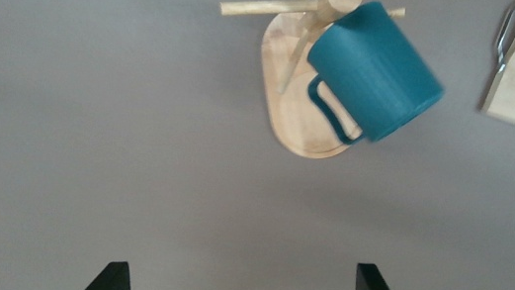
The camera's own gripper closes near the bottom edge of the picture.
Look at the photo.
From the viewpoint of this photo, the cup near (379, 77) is 30.1 cm away.
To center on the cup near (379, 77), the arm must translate right.
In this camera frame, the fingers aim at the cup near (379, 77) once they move up.
